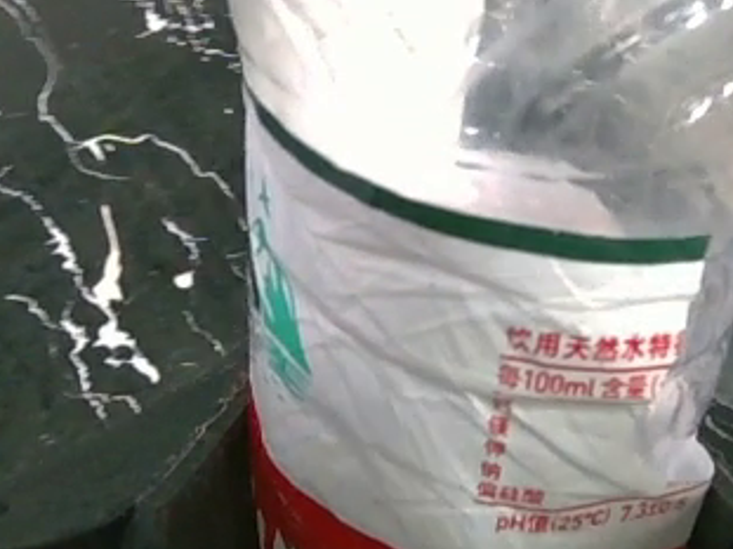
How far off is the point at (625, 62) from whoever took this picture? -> Approximately 6.6 centimeters.
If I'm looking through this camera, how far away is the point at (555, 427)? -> Approximately 7.6 centimeters.
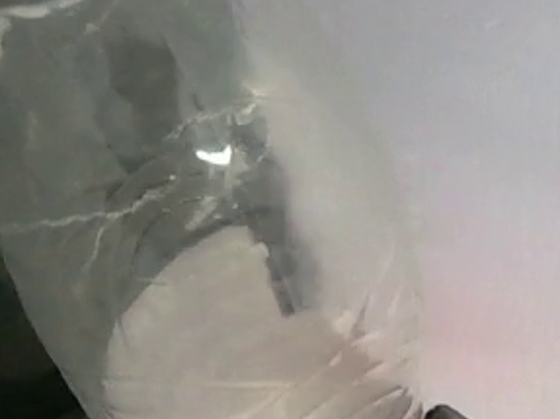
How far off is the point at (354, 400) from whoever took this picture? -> Approximately 12.3 centimeters.
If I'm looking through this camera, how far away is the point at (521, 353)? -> Approximately 19.8 centimeters.
